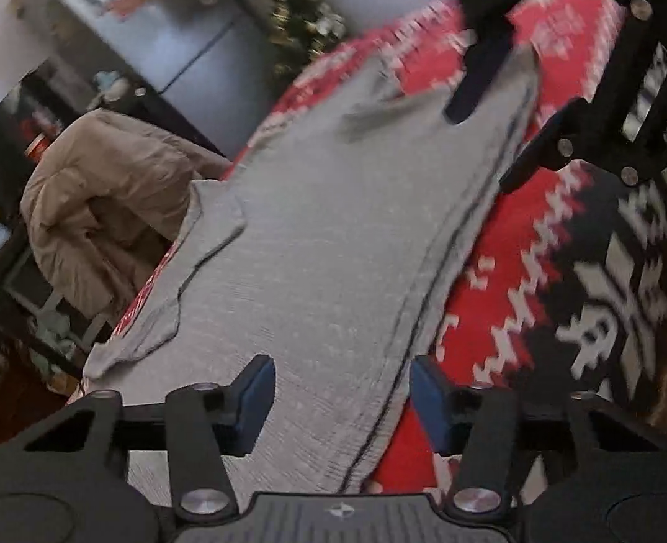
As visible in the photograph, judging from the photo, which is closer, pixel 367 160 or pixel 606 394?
pixel 606 394

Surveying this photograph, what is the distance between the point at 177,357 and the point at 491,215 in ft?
0.855

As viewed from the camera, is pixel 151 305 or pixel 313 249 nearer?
pixel 313 249

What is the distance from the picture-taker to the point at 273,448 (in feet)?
0.705

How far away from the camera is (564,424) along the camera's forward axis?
0.083m

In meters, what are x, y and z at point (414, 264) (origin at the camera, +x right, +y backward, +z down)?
(0.041, -0.231, -0.003)

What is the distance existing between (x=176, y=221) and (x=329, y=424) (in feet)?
3.168

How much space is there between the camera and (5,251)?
1.227m

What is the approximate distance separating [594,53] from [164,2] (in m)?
1.625

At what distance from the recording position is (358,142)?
0.366m

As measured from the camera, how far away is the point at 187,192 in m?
1.050

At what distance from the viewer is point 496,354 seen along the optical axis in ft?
0.561

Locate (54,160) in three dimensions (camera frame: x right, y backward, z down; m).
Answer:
(-0.665, -0.928, -0.258)

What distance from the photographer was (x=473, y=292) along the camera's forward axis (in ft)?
0.651

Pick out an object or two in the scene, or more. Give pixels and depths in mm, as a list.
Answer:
- beige jacket [108,199]: 1022 mm
- grey fridge [170,31]: 1425 mm
- grey garment [331,230]: 308 mm

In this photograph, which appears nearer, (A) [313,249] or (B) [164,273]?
(A) [313,249]

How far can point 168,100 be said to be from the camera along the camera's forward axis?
4.805 feet

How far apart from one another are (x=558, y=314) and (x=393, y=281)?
92 mm
